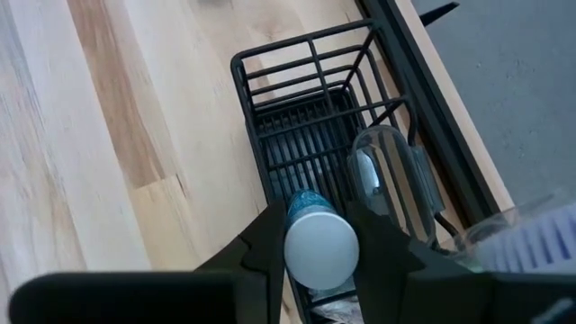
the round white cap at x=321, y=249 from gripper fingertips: 3.0cm.
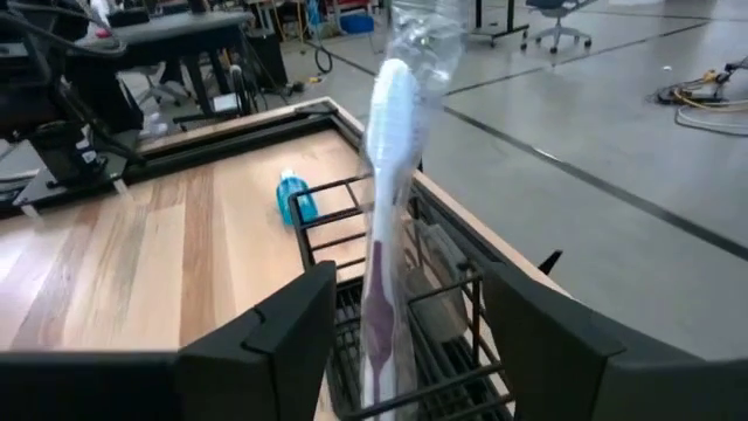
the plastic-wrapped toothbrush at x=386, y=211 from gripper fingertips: 2.2cm.
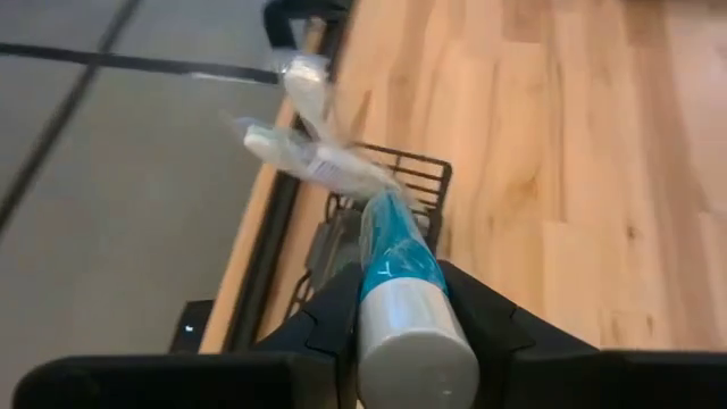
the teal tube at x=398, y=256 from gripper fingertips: 2.1cm.
